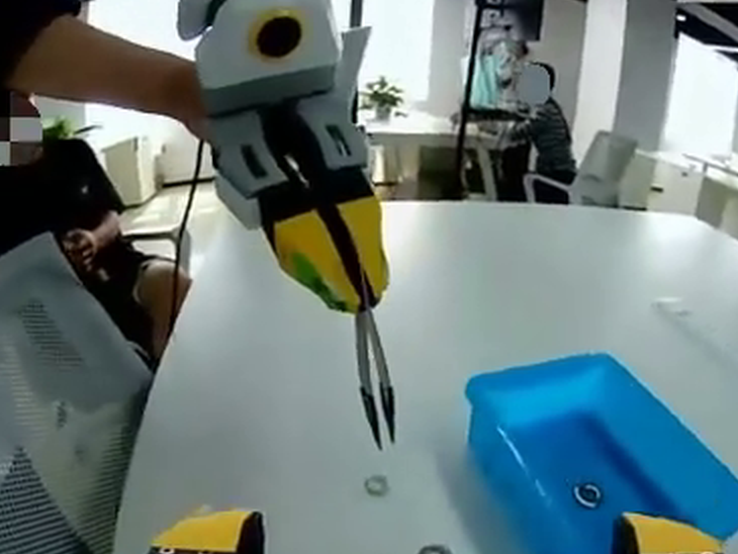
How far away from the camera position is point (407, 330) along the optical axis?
1.340ft

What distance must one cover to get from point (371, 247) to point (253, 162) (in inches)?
2.87

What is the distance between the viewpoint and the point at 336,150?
0.681ft

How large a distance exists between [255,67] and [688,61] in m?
5.293

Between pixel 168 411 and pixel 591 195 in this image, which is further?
pixel 591 195

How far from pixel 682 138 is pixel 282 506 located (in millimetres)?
5158

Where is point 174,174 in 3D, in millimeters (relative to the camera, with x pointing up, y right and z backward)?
(1097, -2057, -4087)

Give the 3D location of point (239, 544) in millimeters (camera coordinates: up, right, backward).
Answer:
(-85, -47, -117)

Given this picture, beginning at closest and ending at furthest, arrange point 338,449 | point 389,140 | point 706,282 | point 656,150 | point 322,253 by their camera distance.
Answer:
point 322,253 < point 338,449 < point 706,282 < point 389,140 < point 656,150

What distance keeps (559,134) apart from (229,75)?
232.4cm

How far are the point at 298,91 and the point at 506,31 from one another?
6.132 ft

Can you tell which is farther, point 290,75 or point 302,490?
point 302,490

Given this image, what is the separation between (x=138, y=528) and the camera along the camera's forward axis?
20.3cm

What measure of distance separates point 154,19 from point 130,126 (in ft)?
3.650

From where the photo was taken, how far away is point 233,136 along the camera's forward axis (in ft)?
0.667

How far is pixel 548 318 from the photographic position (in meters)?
0.426

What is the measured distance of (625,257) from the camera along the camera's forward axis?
0.606 meters

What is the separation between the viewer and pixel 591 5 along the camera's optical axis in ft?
10.716

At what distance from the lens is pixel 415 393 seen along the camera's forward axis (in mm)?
323

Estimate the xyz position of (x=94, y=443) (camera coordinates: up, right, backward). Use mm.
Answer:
(-114, -215, -257)

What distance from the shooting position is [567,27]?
11.683 feet

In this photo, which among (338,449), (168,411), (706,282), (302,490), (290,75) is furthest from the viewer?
(706,282)

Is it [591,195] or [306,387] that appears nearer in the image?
[306,387]
